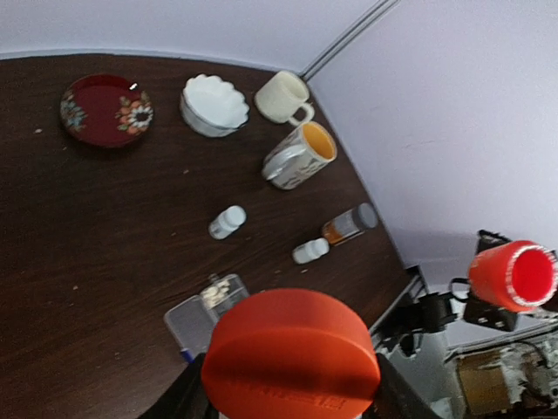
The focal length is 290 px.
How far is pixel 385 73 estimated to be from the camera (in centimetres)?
75.1

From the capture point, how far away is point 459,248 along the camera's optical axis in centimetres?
71.9

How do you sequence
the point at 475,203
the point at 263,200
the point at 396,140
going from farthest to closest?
the point at 396,140 > the point at 475,203 > the point at 263,200

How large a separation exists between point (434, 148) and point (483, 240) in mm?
517

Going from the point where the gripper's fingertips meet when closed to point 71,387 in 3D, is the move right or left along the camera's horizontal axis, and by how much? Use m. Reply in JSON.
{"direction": "left", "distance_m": 0.246}

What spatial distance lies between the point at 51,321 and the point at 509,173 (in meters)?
0.928

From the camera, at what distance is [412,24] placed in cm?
65.2

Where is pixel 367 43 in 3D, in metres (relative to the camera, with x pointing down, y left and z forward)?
(-0.529, -0.243, 0.759)

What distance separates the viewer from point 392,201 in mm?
831

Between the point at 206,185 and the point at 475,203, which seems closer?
the point at 206,185

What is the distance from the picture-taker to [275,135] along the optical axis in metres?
0.643

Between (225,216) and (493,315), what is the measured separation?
36.1 centimetres

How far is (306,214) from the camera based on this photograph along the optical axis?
0.601 meters

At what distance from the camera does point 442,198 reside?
72.8 centimetres

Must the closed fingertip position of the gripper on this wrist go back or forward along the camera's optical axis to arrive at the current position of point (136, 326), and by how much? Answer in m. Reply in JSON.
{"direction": "forward", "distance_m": 0.223}

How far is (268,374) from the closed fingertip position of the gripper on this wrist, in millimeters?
27

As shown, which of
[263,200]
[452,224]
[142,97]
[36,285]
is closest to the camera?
[36,285]

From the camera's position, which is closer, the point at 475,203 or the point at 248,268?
the point at 248,268

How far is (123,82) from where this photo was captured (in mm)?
416

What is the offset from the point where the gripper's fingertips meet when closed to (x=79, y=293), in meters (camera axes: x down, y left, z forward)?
(0.038, 0.251, 0.193)

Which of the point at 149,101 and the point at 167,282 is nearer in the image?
the point at 167,282

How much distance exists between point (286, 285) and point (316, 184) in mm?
264

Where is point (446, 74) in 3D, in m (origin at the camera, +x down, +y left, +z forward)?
(-0.381, -0.423, 0.637)

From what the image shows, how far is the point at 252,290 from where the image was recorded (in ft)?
1.471

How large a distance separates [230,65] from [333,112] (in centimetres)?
38.0

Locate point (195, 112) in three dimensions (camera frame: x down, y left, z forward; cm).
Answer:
(-18.0, 15.5, 46.1)

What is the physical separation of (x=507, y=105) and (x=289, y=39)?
1.974 ft
